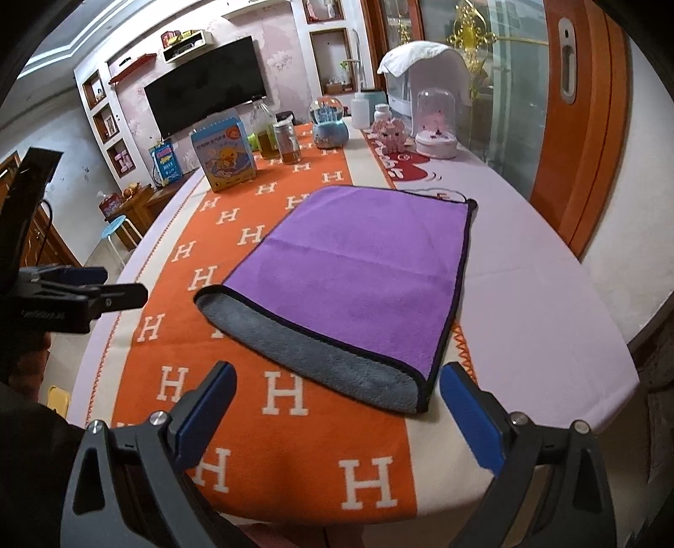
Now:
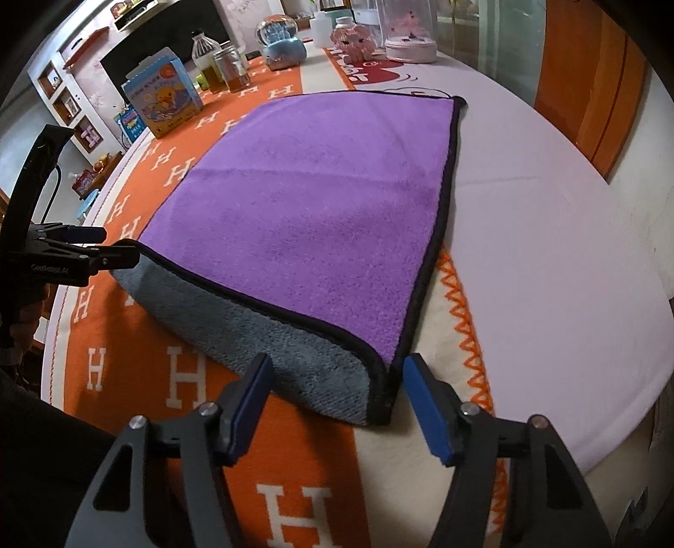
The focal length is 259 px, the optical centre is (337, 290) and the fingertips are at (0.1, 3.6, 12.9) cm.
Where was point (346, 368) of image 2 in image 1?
[404, 382]
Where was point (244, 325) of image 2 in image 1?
[338, 358]
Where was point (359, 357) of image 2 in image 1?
[411, 376]
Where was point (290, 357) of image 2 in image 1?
[370, 377]
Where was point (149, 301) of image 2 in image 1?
[250, 337]
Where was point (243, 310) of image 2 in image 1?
[336, 349]
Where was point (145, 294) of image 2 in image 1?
[244, 331]
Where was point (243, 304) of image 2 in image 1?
[336, 345]
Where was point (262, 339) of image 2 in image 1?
[351, 367]
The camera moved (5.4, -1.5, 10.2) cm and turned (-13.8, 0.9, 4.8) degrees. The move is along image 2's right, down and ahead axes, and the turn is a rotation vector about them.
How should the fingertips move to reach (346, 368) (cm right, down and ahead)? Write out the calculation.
Same point in image 1: (404, 382)
Lens distortion: too large to triangulate
Depth by eye ≈ 11.9 cm
Right of the camera = (x - centre x) × depth / focal length = (346 - 337) × 11.9 / 259 = 0.4 cm
Down from the camera = (y - centre y) × depth / focal length = (368 - 290) × 11.9 / 259 = 3.6 cm
Offset = (right, down, depth) - fingertips = (0.4, 3.6, 11.9) - (0.1, 3.6, 12.9) = (0.3, 0.0, -1.0) cm
Is that point where the fingertips would close? yes
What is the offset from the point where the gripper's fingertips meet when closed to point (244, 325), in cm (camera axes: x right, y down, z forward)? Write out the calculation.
Same point in image 1: (338, 358)
Lens distortion: small
Without the rotation = (338, 358) rotated by (13.8, -0.9, -4.8) degrees = (337, 294)
Disparity in x = 337 - 244 = 93 px
Pixels from centre = 337 - 337 = 0 px
Depth = (focal length × move right - pixels from centre × move ahead) / disparity = (259 × 5.4 - 0 × 10.2) / 93 = (1398.6 - 0) / 93 = 1398.6 / 93 = 15.0 cm
Right of the camera ≈ -5.8 cm
Down from the camera ≈ 2.2 cm
Offset = (right, down, depth) - fingertips = (-5.8, 2.2, 15.0) - (0.1, 3.6, 12.9) = (-5.9, -1.4, 2.1) cm
Is that point where the fingertips would close? no
